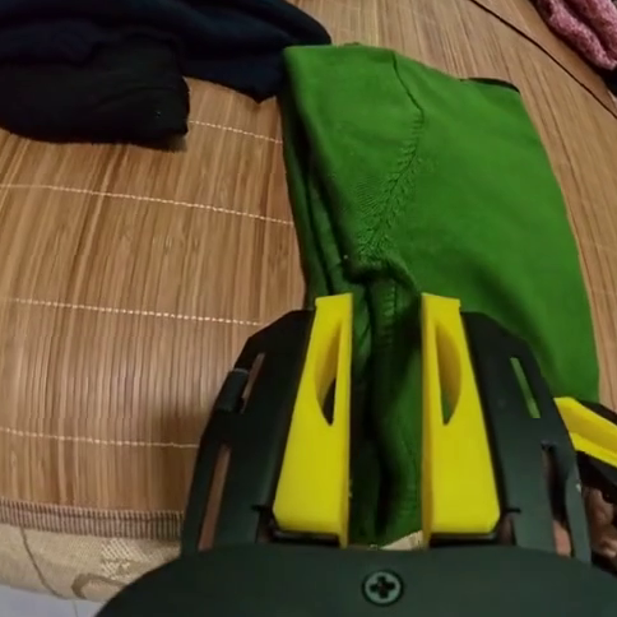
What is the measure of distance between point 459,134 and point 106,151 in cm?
34.3

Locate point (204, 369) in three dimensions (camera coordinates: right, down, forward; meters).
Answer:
(-0.075, 0.042, 0.252)

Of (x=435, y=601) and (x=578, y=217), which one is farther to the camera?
(x=578, y=217)

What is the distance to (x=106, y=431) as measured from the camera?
218mm

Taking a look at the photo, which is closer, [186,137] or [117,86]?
[117,86]

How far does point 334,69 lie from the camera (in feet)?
1.016

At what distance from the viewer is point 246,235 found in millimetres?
292

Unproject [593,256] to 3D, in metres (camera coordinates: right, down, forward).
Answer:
(0.464, -0.088, 0.468)

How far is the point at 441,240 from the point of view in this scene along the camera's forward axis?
0.278m

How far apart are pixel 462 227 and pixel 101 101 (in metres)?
0.325

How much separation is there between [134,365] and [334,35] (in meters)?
0.457

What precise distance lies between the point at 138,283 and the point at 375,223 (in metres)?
0.180

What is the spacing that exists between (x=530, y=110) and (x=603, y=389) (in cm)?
52.0

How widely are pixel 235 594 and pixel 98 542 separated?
0.229 metres

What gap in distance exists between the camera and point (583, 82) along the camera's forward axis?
0.729 meters

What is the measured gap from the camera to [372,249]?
0.829 feet

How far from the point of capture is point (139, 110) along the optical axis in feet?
0.836

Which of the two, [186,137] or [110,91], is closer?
[110,91]

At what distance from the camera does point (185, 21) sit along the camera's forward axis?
27.3cm

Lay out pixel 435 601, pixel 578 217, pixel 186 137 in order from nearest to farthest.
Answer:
pixel 435 601 < pixel 186 137 < pixel 578 217

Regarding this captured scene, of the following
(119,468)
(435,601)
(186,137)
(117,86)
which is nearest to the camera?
(435,601)

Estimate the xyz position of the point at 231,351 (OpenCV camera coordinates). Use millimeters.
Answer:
(-57, 31, 263)

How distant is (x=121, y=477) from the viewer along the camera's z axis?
212mm
